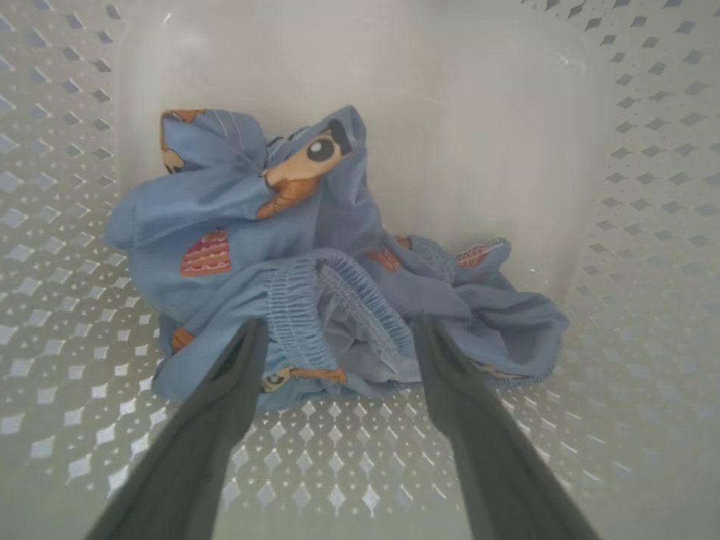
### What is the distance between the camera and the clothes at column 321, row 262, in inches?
4.1 inches from the camera.

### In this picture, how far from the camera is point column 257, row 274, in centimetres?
It's 10.8 centimetres away.

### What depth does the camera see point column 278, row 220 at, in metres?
The depth is 0.111 metres.

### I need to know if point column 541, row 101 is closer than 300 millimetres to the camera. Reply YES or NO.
YES

